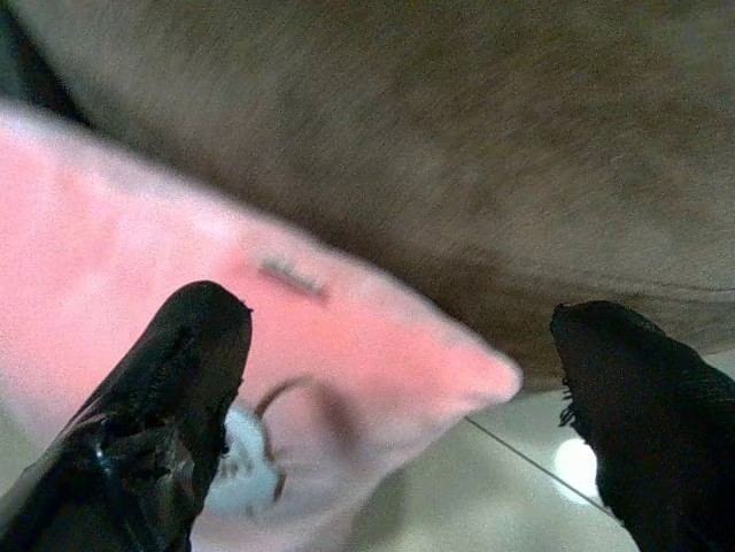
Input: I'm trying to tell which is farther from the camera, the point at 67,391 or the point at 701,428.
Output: the point at 67,391
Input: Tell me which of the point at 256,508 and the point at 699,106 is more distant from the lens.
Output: the point at 256,508
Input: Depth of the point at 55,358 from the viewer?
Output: 17.6 cm
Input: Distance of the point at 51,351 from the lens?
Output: 17.6 cm
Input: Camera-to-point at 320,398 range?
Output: 16.4 cm
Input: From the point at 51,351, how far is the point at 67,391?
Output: 1.6 cm
